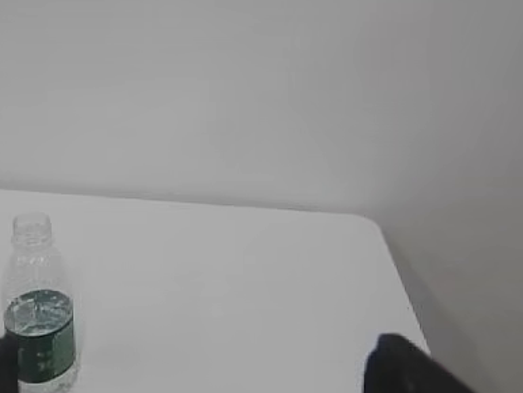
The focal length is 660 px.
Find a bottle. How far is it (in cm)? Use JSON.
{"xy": [35, 290], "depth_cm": 53.7}
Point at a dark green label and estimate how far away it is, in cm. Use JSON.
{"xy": [38, 317], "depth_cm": 53.9}
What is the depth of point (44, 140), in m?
0.860
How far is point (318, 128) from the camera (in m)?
0.832
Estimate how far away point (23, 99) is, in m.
0.830
